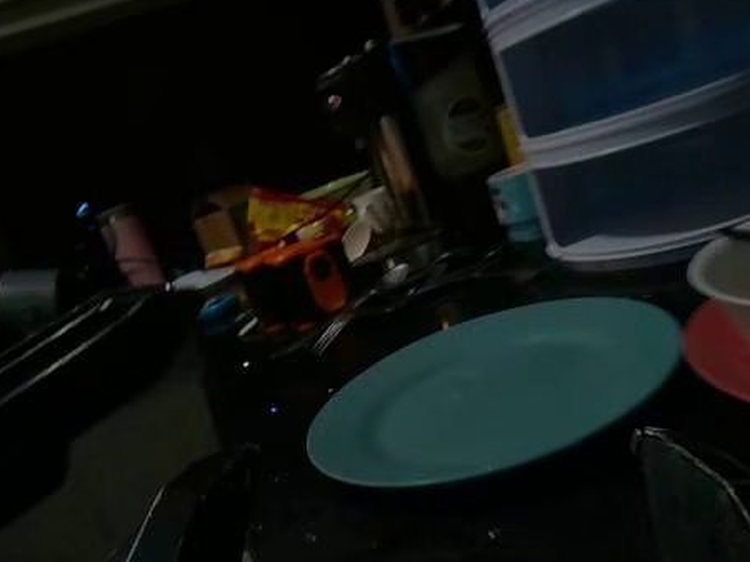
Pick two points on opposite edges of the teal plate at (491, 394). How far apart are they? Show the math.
Actual span ≈ 20.3 cm
Edges: (308, 452), (679, 336)
Span in the image = sqrt((679 - 308)^2 + (452 - 336)^2) = 389 px
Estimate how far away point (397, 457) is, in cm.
35.9
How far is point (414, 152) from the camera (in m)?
0.813
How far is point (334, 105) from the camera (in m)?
0.782
